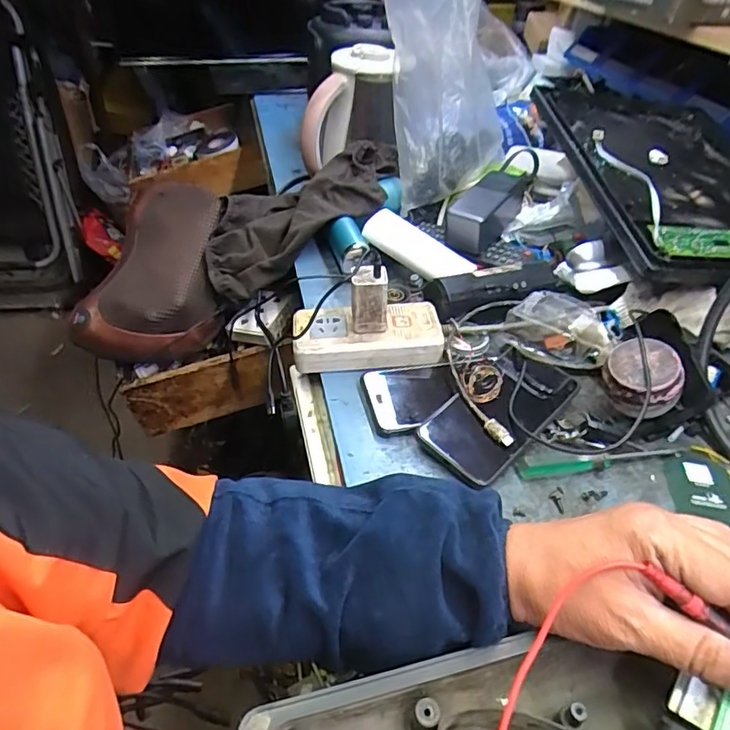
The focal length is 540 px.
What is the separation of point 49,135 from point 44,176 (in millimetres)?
127

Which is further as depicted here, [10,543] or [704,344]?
[704,344]

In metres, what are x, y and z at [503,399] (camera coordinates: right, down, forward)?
(0.126, 0.031, 0.488)

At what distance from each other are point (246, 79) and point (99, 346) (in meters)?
0.799

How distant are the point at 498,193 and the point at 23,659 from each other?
64.7 centimetres

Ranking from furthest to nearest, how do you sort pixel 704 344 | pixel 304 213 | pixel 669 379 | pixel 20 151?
pixel 20 151
pixel 304 213
pixel 704 344
pixel 669 379

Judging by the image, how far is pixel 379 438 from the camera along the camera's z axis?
1.562ft

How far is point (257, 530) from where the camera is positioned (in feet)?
1.063

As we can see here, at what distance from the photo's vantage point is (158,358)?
28.68 inches

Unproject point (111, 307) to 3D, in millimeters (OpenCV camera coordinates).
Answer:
(-325, -74, 687)

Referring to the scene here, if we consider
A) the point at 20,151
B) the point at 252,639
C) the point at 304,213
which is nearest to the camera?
the point at 252,639

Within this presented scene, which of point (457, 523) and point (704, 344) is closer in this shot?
point (457, 523)

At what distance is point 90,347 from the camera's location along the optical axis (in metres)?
0.705

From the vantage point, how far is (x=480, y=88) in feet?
2.451

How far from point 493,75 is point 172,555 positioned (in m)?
1.099

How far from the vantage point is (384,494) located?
34.0 centimetres

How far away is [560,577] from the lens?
285 millimetres

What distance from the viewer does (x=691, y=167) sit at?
2.267ft

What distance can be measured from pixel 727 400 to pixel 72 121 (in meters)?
1.882

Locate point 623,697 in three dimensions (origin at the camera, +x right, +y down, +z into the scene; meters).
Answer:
(0.154, 0.198, 0.318)

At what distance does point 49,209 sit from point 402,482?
1834mm

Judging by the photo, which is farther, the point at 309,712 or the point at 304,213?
the point at 304,213

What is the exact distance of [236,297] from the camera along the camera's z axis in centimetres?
72.8
